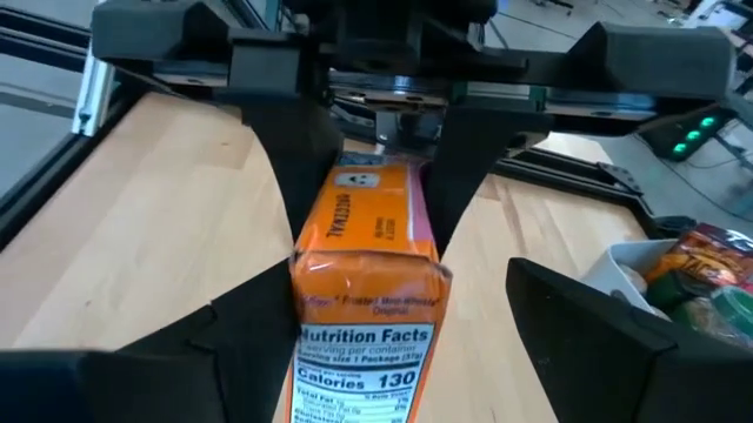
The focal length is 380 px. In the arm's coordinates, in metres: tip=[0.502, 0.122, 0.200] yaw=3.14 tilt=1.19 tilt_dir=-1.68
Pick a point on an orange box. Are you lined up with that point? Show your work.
Orange box: pixel (372, 280)
Where the gripper would land if lowered straight down: (411, 273)
Gap right in the image ≈ -0.014 m
Gap up in the image ≈ -0.011 m
Image right, in the arm's axes = (cos(yaw), sin(yaw)) = (cos(3.14), sin(3.14)) = (-1.000, 0.002)
Image up, in the arm's axes = (-sin(yaw), cos(yaw)) = (-0.002, -1.000)
Move = gap right · image right + gap up · image up = -0.014 · (-1.000, 0.002) + (-0.011) · (-0.002, -1.000) = (0.014, 0.011) m
Target = tip + move = (0.502, 0.122) + (0.014, 0.011) = (0.516, 0.133) m
Length of the move = √(0.014² + 0.011²) = 0.018 m
Lined up (within 0.02 m)? 0.018 < 0.02, so yes
